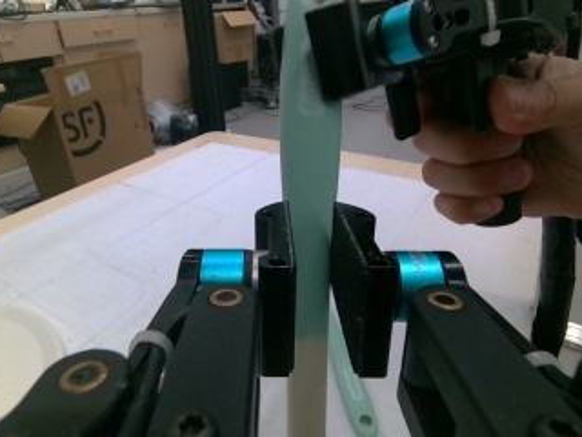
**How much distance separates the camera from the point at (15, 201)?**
Somewhere near 1.94 m.

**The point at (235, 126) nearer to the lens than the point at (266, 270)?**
no

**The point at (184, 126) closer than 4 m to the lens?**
yes

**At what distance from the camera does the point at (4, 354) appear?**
That's 0.26 m.

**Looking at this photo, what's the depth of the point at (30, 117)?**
The point at (30, 117) sits about 1.45 m away.

